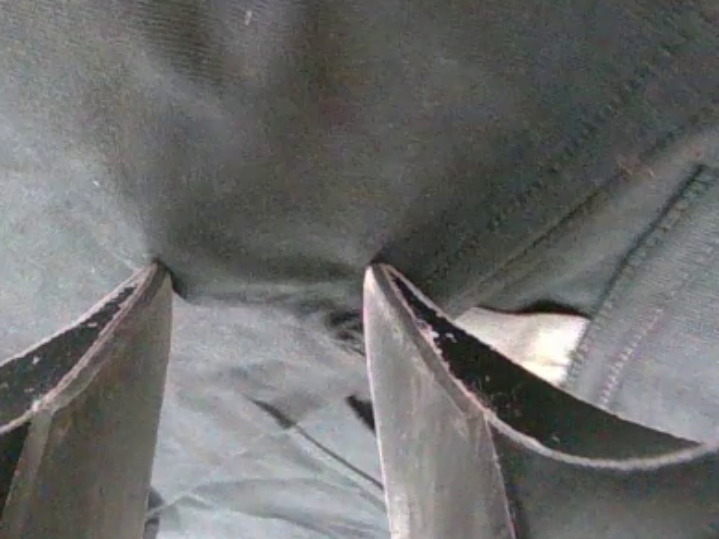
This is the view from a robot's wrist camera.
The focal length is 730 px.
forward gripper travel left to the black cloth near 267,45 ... 1.7 centimetres.
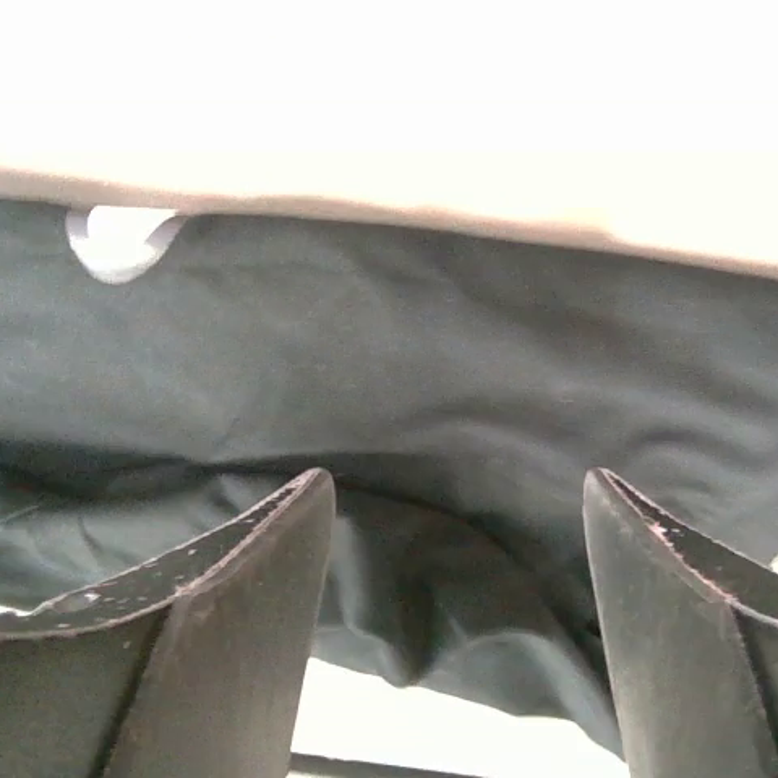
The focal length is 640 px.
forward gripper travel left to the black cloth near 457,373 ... 5.0 centimetres.
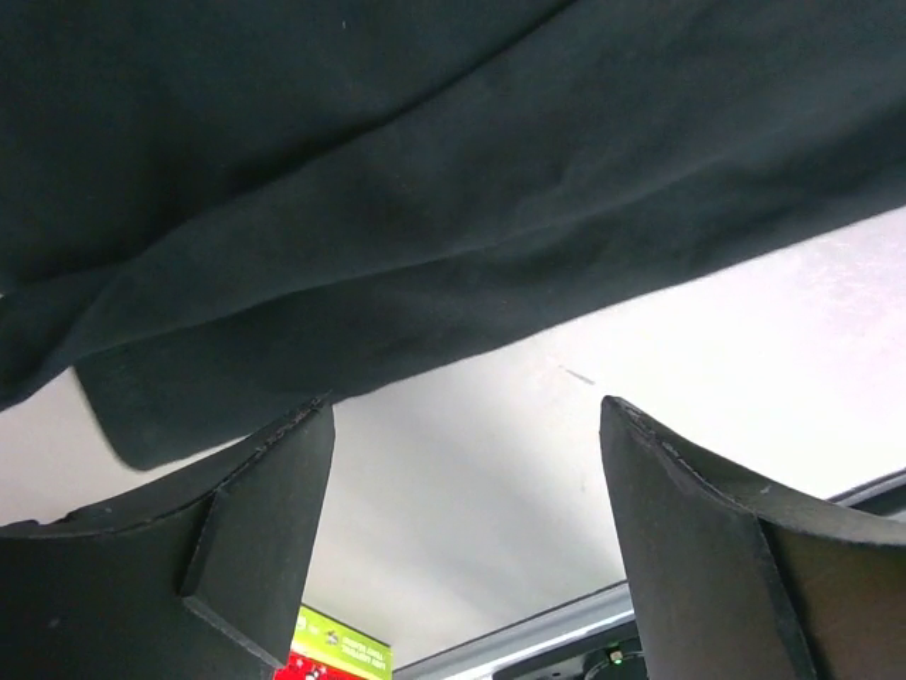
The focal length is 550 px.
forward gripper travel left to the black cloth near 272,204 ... 6.9 centimetres.
